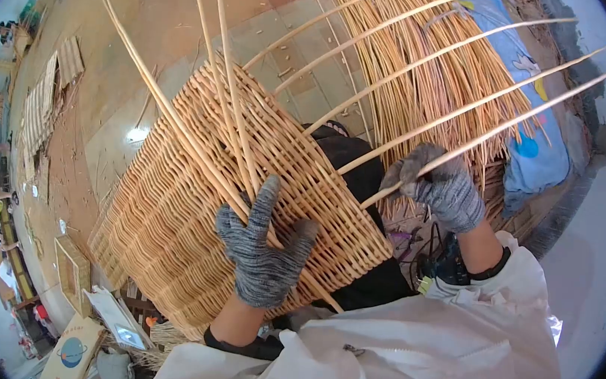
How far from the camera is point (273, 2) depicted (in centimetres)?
64.2

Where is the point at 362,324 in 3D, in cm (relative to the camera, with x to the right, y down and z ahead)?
(7.0, 15.8, 23.0)

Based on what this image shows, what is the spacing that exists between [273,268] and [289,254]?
23 mm

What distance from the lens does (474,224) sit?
0.664 feet

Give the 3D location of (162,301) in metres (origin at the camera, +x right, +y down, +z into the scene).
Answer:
(-0.291, 0.237, 0.373)

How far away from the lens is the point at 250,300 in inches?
9.06

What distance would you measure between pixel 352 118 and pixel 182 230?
0.589 metres

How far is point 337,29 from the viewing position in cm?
65.1

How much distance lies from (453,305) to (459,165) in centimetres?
19.7

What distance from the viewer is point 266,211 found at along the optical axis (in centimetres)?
21.6

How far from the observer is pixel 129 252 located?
35.4 cm

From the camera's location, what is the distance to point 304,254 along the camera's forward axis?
9.23 inches

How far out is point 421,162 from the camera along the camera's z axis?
210mm

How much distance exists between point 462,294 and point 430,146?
0.212 meters

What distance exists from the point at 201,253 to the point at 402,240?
2.063 feet

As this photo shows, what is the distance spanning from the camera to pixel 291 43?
664 mm

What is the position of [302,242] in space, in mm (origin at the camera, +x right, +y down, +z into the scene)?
(-1, 55, 238)
